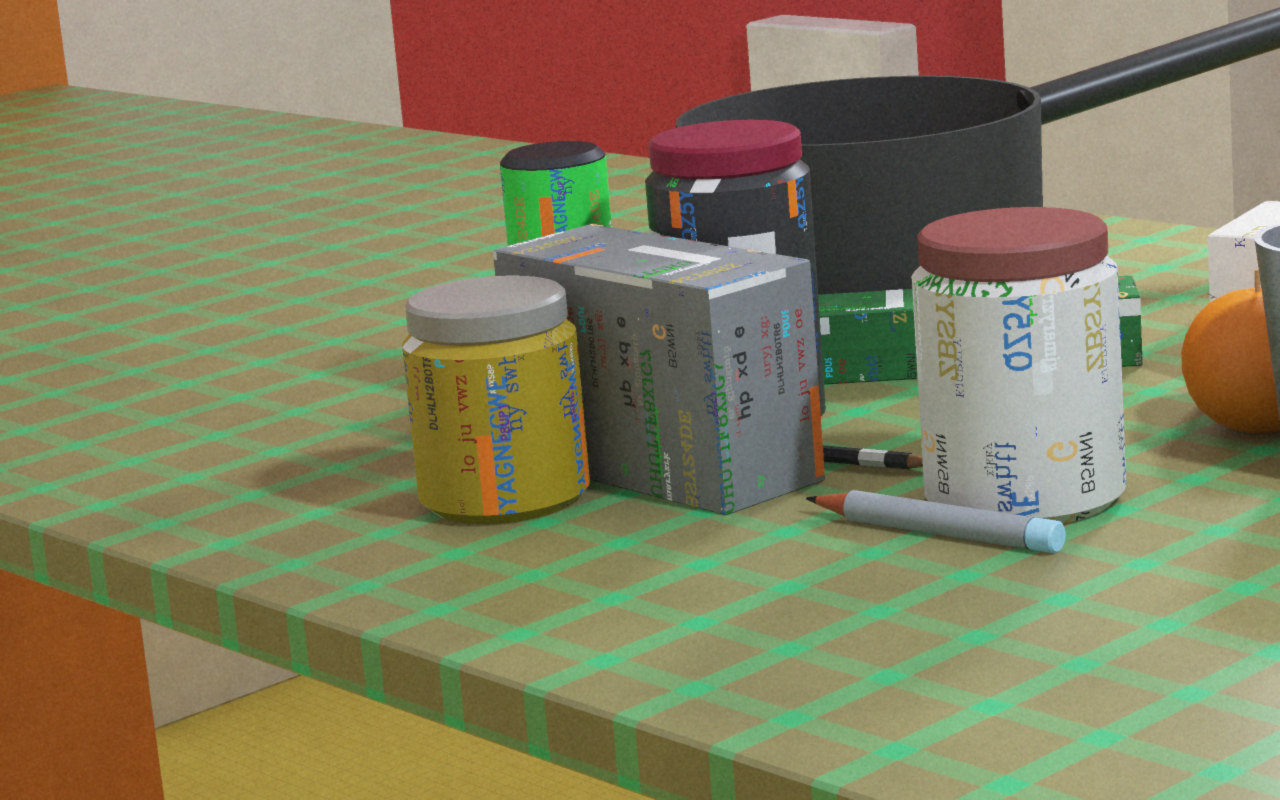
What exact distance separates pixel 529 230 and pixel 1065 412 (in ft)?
1.086

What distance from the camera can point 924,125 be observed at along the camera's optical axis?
5.680ft

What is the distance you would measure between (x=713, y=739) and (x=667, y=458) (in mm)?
290

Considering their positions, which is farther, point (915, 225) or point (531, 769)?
point (531, 769)

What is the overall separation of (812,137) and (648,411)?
1.388 feet

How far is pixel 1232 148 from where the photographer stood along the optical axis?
143.76 inches

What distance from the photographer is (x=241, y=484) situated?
4.748ft

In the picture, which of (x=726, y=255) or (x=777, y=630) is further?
(x=726, y=255)

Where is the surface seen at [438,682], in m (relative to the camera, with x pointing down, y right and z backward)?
(0.113, -0.080, -1.194)

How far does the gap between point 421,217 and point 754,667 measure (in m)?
0.921

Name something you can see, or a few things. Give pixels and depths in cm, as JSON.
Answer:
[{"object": "jar", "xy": [1020, 363], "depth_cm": 126.1}]

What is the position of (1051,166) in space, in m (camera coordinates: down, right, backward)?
(-0.302, 0.532, -3.870)

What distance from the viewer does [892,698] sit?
1.109 m

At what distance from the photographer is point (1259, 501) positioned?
1295mm

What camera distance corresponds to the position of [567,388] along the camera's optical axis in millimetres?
1351

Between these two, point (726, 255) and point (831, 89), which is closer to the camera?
point (726, 255)

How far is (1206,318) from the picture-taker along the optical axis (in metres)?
1.378

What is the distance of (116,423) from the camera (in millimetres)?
1575
